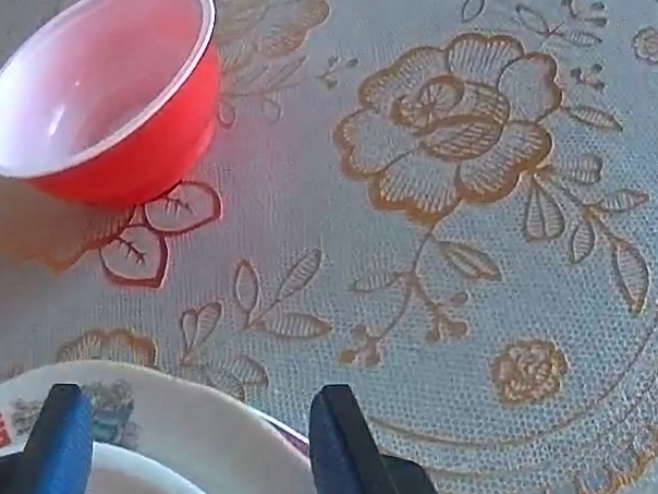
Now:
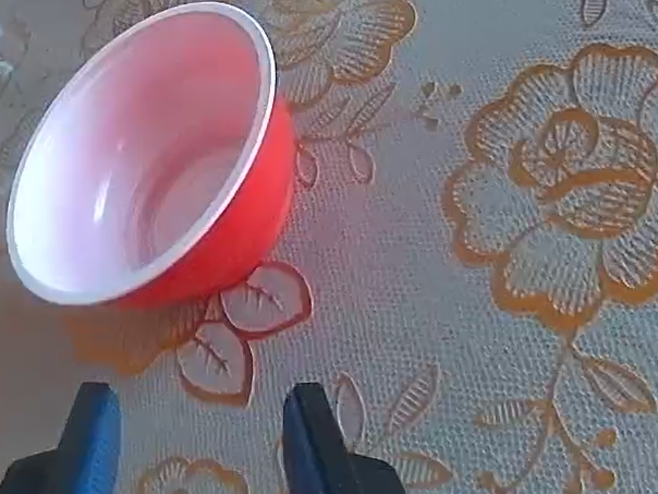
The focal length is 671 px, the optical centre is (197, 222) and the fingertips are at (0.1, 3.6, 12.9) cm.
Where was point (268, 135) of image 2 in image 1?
[200, 68]
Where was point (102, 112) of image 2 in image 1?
[66, 55]
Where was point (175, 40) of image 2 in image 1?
[136, 2]
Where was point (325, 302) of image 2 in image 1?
[232, 207]
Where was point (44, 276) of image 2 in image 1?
[2, 161]
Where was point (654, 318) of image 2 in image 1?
[500, 215]
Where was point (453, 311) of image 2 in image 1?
[337, 211]
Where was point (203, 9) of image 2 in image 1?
out of view
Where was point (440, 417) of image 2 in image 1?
[322, 286]
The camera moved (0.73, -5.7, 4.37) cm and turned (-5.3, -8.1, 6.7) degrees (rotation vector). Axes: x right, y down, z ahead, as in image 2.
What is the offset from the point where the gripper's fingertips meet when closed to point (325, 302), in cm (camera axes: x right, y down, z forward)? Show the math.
Match in image 1: (232, 207)
Lens distortion: small
Without the rotation = (232, 207) rotated by (5.3, 8.1, -6.7) degrees = (323, 134)
Parallax in y = 134 − 302 = -168 px
Pixels from centre = 134 − 222 = -88 px
Depth = (focal length × move down − pixels from centre × move ahead) / parallax = (671 × (-5.7) − (-88) × 4.37) / (-168) = (-3824.7 − (-384.56)) / (-168) = -3440.14 / (-168) = 20.5 cm
Right of the camera = (x − centre x) × depth / focal length = (325 − 197) × 20.5 / 671 = 3.9 cm
Down from the camera = (y − centre y) × depth / focal length = (302 − 222) × 20.5 / 671 = 2.4 cm
From the fingertips = (right, down, depth) − fingertips = (3.9, 2.4, 20.5) − (0.1, 3.6, 12.9) = (3.8, -1.2, 7.6) cm
Between the fingers? no
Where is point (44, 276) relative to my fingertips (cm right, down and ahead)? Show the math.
Match in image 1: (2, 161)
Lens distortion: small
Without the rotation = (2, 161) rotated by (5.3, 8.1, -6.7) degrees = (91, 118)
Parallax in y = 118 − 276 = -158 px
Pixels from centre = 118 − 222 = -104 px
Depth = (focal length × move down − pixels from centre × move ahead) / parallax = (671 × (-5.7) − (-104) × 4.37) / (-158) = (-3824.7 − (-454.48)) / (-158) = -3370.22 / (-158) = 21.3 cm
Right of the camera = (x − centre x) × depth / focal length = (44 − 197) × 21.3 / 671 = -4.9 cm
Down from the camera = (y − centre y) × depth / focal length = (276 − 222) × 21.3 / 671 = 1.7 cm
From the fingertips = (right, down, depth) − fingertips = (-4.9, 1.7, 21.3) − (0.1, 3.6, 12.9) = (-5.0, -1.9, 8.4) cm
Between the fingers? no
